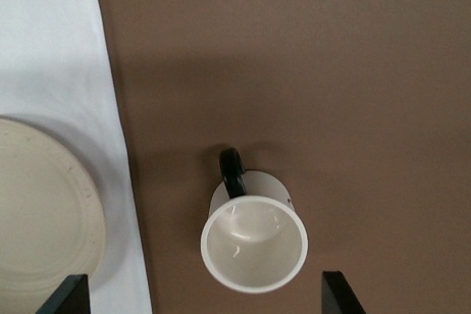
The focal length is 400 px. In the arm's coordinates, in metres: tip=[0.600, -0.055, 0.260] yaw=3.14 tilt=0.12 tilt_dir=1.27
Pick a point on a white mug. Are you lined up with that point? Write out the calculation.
White mug: at (253, 240)
Going straight down, the gripper lands at: (227, 137)
Offset right in the image ≈ 0.027 m
Offset up in the image ≈ -0.116 m
Image right, in the arm's axes = (cos(yaw), sin(yaw)) = (cos(3.14), sin(3.14)) = (-1.000, 0.002)
Image up, in the arm's axes = (-sin(yaw), cos(yaw)) = (-0.002, -1.000)
Move = offset right × image right + offset up × image up = 0.027 × (-1.000, 0.002) + (-0.116) × (-0.002, -1.000) = (-0.027, 0.116) m
New position = tip + move = (0.600, -0.055) + (-0.027, 0.116) = (0.573, 0.061) m
Length of the move = √((-0.027)² + 0.116²) = 0.119 m
Lined up (within 0.02 m)? 0.119 ≥ 0.02, so no
